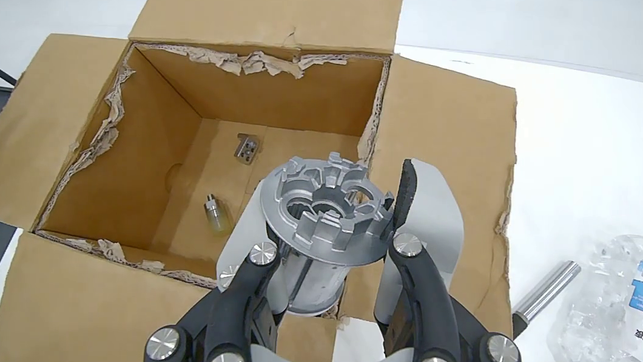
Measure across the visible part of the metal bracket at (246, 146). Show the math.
Physical span ≈ 4.2 cm
Edge pixels: (243, 162), (249, 134)
Span in pixels = √((249 - 243)² + (162 - 134)²) = 29 px
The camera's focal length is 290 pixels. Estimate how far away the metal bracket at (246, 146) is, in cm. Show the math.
Depth = focal length × physical span / span in pixels = 290 × 4.2 / 29 = 42.0 cm
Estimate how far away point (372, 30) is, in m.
0.277
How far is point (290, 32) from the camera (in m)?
0.290
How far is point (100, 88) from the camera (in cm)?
30.3
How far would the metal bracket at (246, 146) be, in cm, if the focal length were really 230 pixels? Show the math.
Depth = focal length × physical span / span in pixels = 230 × 4.2 / 29 = 33.3 cm
